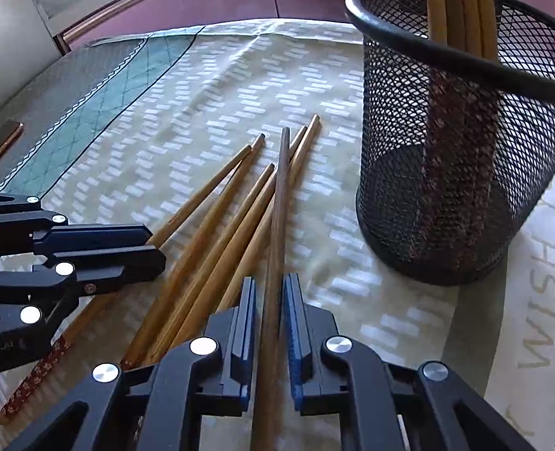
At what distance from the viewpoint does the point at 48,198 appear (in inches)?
7.70

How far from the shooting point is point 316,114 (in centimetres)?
19.3

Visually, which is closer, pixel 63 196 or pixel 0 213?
pixel 0 213

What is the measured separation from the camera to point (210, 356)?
77 mm

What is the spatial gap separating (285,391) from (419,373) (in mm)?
58

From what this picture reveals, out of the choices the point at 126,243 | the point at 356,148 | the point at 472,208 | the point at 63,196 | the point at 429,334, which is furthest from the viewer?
the point at 63,196

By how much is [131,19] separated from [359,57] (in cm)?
61.2

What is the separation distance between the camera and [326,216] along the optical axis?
14.9 centimetres

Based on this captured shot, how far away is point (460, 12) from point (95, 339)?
21.4cm

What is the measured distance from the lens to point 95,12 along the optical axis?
1.547 ft

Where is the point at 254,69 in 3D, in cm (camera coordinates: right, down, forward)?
(-1.8, -12.7, 23.6)

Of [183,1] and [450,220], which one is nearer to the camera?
[450,220]

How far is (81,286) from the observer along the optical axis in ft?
0.349

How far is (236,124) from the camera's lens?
0.200m

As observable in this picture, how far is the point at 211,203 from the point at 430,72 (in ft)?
0.423

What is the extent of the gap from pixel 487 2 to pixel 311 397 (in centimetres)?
14.5

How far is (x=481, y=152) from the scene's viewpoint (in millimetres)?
66

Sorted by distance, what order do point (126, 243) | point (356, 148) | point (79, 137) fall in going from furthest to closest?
point (79, 137) > point (356, 148) > point (126, 243)

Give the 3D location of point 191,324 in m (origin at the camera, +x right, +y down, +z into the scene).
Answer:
(-0.035, 0.042, 0.123)

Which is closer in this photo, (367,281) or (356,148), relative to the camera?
(367,281)

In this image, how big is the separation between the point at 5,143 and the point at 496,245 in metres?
0.452

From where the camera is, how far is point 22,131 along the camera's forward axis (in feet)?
0.916

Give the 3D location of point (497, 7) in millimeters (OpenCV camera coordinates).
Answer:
(89, -84, 79)
